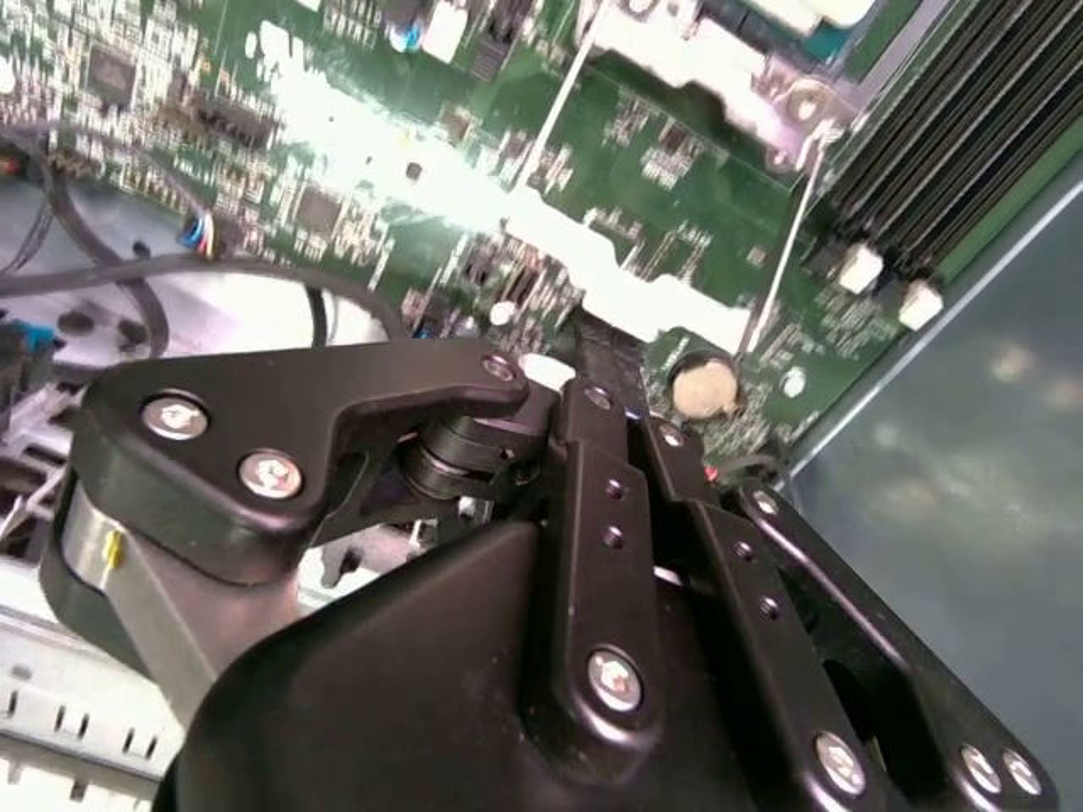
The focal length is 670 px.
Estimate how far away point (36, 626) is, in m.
0.165
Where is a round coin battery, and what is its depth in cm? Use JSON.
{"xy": [701, 384], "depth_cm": 20.2}
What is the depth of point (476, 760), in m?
0.057
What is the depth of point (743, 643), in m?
0.077
